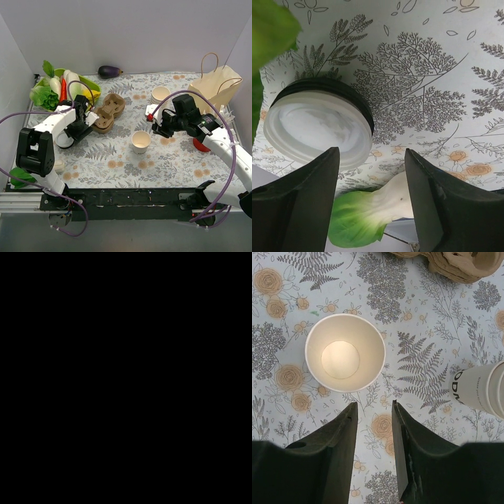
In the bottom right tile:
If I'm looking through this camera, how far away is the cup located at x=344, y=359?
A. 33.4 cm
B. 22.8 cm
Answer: A.
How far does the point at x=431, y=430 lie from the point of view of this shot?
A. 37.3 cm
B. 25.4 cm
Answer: A.
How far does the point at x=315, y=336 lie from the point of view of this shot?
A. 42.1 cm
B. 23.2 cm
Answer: B.
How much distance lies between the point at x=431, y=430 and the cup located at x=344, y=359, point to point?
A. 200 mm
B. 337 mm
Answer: A.
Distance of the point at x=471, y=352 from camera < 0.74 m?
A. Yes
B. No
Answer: A.
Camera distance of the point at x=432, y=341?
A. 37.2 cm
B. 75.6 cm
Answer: A.
